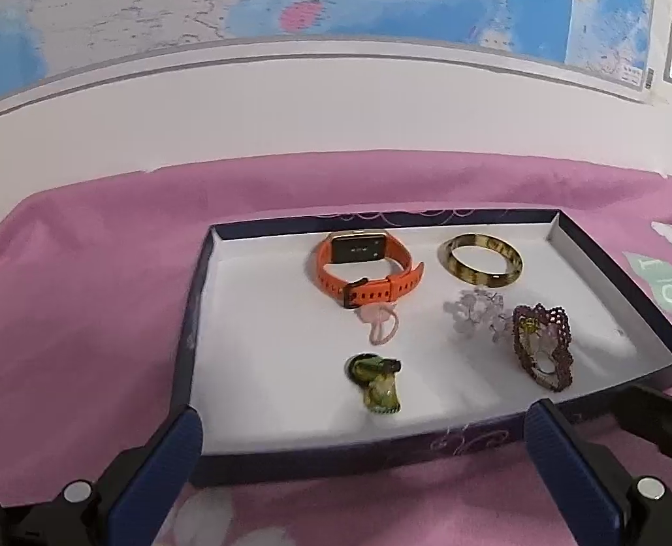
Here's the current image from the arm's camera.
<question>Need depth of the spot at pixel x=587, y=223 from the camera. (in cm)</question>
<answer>34.5 centimeters</answer>
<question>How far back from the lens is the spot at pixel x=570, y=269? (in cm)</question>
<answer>29.7 centimeters</answer>
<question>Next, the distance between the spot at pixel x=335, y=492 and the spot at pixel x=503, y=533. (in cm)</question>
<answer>7.9 centimeters</answer>
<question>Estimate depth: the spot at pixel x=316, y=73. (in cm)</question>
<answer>33.4 centimeters</answer>
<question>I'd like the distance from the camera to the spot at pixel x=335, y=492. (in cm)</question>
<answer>15.9 centimeters</answer>
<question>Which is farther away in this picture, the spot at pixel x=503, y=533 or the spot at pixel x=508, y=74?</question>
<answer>The spot at pixel x=508, y=74</answer>
